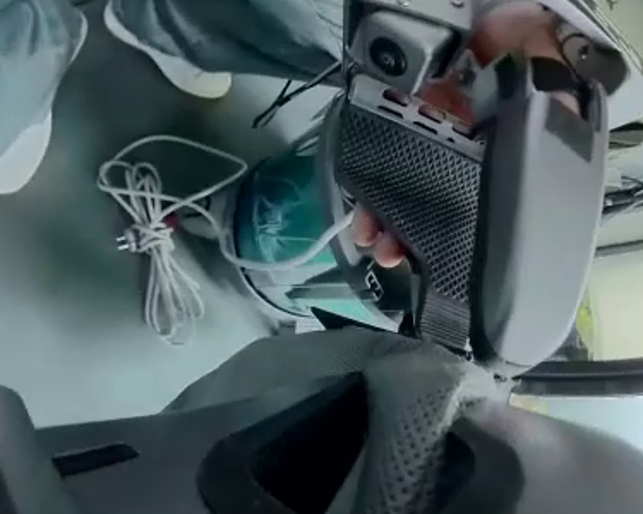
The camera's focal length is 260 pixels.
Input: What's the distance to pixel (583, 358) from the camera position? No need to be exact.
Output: 98 cm
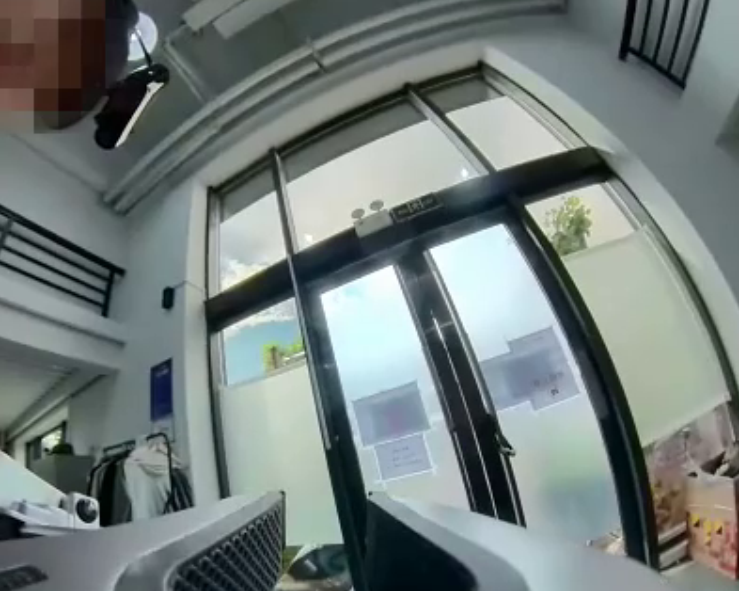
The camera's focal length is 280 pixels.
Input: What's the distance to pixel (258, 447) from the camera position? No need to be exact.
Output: 172 cm
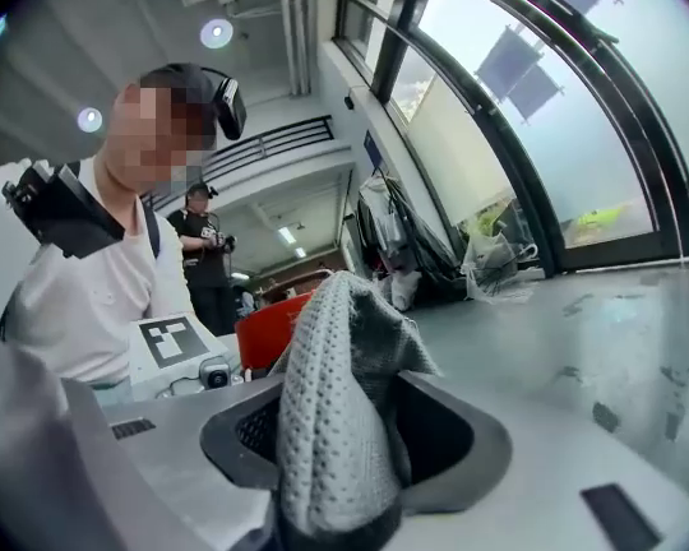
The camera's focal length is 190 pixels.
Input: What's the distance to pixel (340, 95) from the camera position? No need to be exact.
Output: 218 cm
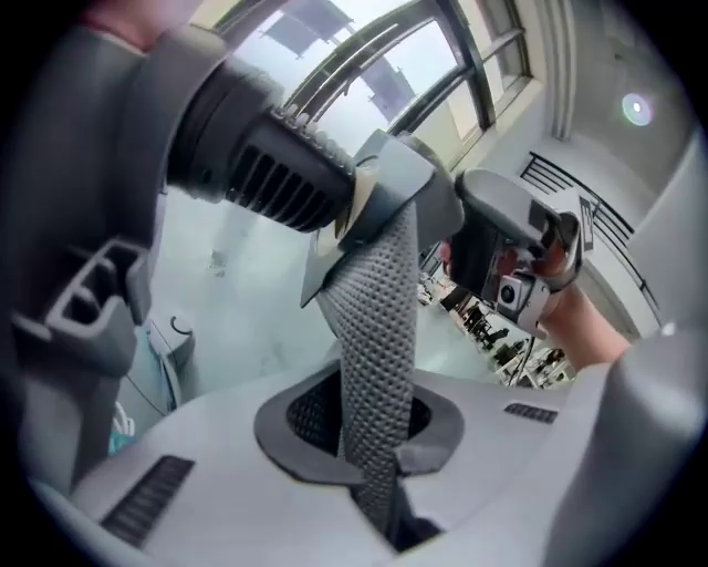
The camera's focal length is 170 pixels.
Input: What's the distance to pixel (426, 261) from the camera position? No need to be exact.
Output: 252 cm
